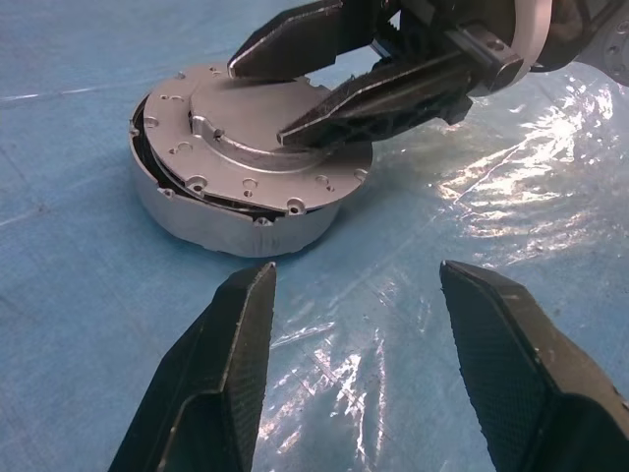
How far does point x=36, y=301 lie from the point of view of this shot in centimetres? A rough figure will do. Leave out the unit.
12

Kindly provide the distance between the housing seen at x=192, y=210 and the lid seen at x=257, y=136. Measure in centimetres. A rough figure will do. Leave out the unit.
4

Of the housing seen at x=192, y=210 and point x=318, y=229, which sits deeper in the scene?
point x=318, y=229

What's the depth to the lid seen at x=257, y=136 in centimetres? A rough figure will do. Leave out the unit.
14

Please compare point x=5, y=158 and point x=571, y=154 and say which is nearer to the camera.
point x=5, y=158

Estimate the distance that separates point x=279, y=210 and point x=36, y=301. Measure in centimetres. A rough figure will do. Leave out the unit.
8

From the viewpoint of this shot, is point x=279, y=210 under 6.2 cm away?
no

